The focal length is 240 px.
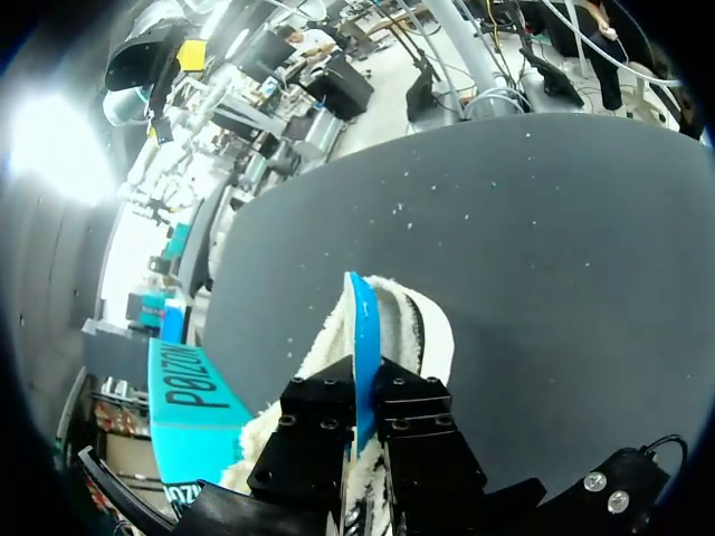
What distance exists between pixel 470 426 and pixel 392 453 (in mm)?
98

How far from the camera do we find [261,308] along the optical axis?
12.51 inches

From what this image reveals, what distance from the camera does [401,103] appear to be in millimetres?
1447

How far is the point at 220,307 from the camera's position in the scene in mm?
454

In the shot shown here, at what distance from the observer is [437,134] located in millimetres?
203

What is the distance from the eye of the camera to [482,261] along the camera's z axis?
14.7 cm

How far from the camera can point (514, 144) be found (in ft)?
0.481

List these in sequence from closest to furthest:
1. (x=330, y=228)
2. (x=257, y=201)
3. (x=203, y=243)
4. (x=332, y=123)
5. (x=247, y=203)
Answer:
(x=330, y=228) < (x=257, y=201) < (x=247, y=203) < (x=203, y=243) < (x=332, y=123)

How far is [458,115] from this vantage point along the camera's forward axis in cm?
74.0

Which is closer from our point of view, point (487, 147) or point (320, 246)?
point (487, 147)

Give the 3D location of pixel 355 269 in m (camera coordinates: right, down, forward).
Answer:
(-0.008, -0.005, 0.219)

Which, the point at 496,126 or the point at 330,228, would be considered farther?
the point at 330,228

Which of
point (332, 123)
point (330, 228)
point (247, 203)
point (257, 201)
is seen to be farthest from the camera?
point (332, 123)

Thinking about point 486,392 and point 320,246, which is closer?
point 486,392

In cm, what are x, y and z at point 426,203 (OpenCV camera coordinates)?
(5.2, -6.0, 19.0)

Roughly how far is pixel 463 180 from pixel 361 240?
110 millimetres

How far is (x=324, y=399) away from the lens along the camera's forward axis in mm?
72

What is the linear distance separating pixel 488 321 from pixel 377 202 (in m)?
0.154

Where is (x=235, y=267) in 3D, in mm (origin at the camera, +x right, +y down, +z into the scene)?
(-275, -15, 450)

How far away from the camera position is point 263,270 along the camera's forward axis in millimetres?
349

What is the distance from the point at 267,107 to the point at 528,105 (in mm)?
2026

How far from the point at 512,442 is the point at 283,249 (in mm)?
338

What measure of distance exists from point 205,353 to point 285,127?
1.740m
